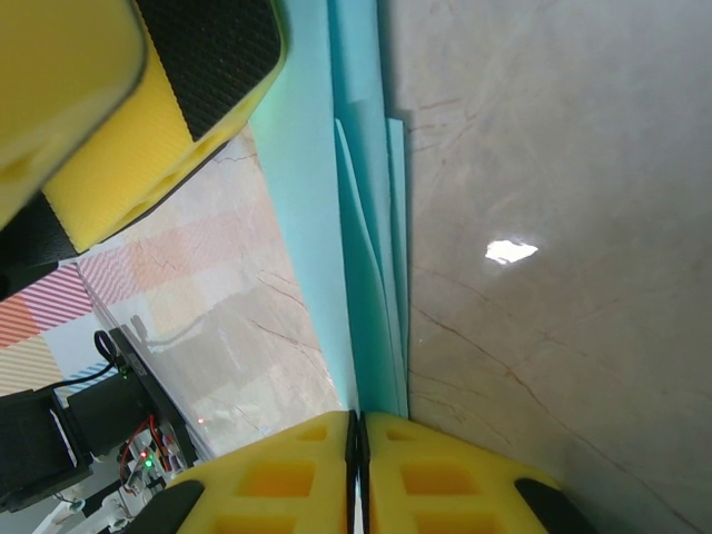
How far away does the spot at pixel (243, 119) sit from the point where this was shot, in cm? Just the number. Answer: 8.2
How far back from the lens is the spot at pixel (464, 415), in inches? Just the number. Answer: 2.9
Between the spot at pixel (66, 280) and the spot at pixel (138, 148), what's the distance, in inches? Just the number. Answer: 26.8
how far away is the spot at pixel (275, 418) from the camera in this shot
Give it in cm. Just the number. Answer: 15.6
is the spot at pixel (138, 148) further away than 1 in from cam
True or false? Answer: True.
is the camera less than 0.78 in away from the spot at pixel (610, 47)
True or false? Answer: False.
